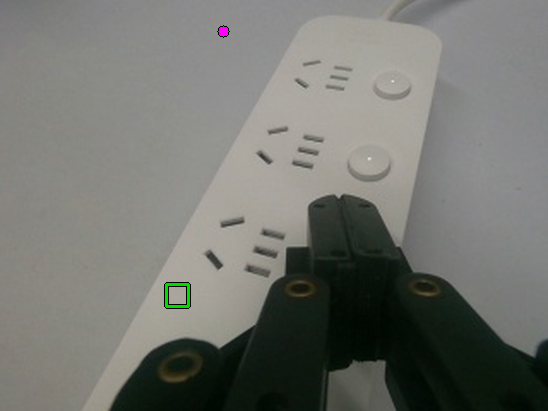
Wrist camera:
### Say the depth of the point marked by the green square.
I'd say 0.111 metres.

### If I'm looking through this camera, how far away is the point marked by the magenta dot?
Roughly 0.240 metres from the viewpoint.

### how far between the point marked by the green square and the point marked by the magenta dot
0.189 metres

